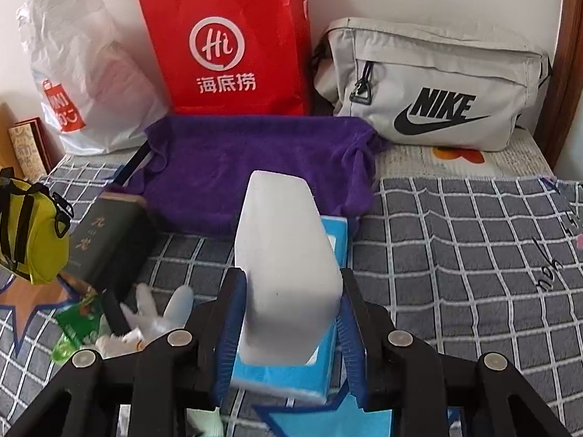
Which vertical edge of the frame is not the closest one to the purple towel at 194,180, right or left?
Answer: right
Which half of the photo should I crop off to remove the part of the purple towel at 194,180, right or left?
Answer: left
